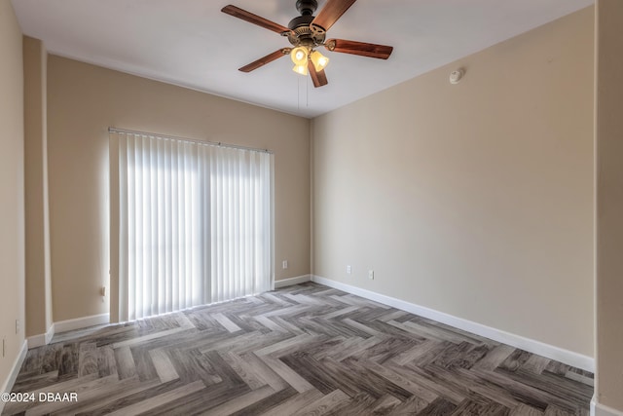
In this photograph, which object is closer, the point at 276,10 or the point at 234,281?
the point at 276,10

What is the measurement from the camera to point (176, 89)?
149 inches

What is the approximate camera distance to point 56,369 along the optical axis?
2.43 metres

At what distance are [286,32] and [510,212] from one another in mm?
2527

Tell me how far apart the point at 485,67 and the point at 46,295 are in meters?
4.79

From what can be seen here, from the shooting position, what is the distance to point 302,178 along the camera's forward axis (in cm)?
508

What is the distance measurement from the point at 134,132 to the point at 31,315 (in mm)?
2049

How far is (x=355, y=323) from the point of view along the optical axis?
3383mm

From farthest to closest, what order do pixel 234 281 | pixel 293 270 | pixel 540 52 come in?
pixel 293 270 > pixel 234 281 > pixel 540 52

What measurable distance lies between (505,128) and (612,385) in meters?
2.10

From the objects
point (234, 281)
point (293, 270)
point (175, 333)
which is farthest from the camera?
point (293, 270)

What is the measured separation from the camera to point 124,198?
3.36m

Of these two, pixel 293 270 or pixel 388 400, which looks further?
pixel 293 270

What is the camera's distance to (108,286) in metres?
3.34

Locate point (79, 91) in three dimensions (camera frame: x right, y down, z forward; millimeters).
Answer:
(-2479, -1247, 3178)

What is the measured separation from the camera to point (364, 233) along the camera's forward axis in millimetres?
4273

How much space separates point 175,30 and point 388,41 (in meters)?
1.92

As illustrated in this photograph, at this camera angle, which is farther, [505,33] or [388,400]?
[505,33]

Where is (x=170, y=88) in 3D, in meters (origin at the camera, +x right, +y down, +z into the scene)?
(-1.77, -1.51, 3.75)

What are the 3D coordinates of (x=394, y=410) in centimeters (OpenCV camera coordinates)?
(55, 135, 198)

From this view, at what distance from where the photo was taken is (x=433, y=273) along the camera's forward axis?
135 inches

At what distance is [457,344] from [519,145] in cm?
196

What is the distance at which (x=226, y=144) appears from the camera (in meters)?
4.18
